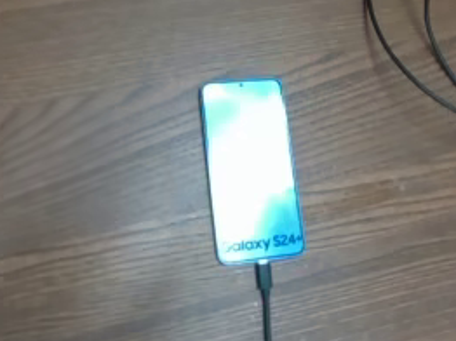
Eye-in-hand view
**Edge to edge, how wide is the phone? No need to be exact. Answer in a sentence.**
I'd estimate 0.07 meters.

